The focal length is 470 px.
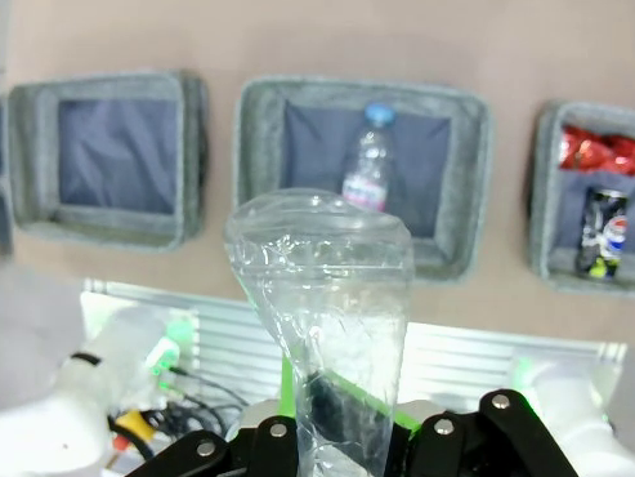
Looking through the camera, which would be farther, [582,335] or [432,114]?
[582,335]

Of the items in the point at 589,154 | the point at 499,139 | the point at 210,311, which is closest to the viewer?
the point at 589,154

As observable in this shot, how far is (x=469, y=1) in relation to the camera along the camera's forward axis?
20.44 inches

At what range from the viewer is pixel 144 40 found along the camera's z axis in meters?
0.584

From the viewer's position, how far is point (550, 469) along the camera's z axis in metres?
0.088

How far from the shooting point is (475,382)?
799 millimetres

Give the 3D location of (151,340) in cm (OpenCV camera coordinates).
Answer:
(-30.5, 18.7, 81.7)

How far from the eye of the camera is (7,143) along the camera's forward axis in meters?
0.557

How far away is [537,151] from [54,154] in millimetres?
679

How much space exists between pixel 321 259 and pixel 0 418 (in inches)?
25.32

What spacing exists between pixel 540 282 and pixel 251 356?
0.520 metres

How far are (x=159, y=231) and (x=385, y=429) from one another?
0.582 m

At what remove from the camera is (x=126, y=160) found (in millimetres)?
627

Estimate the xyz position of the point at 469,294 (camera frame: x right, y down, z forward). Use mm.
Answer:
(208, 75, 619)

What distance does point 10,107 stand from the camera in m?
0.545

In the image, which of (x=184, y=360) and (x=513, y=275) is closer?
(x=513, y=275)

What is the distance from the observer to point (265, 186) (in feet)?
1.989

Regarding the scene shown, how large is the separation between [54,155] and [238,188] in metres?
0.332

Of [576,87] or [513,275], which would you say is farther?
[513,275]

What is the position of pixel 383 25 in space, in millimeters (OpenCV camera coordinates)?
(83, -265, 543)

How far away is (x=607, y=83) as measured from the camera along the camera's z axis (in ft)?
1.697

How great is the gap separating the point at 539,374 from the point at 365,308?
31.13 inches

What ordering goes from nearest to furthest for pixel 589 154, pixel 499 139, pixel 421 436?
pixel 421 436, pixel 589 154, pixel 499 139
